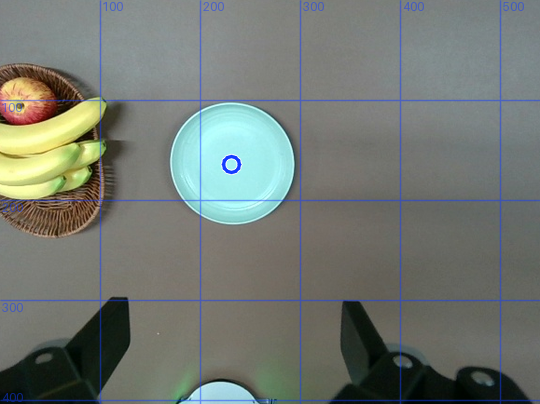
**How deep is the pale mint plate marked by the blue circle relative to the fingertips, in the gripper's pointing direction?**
44.1 cm more.

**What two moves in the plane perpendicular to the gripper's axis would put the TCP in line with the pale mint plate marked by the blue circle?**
3.5 cm to the left and 5.7 cm up should do it.

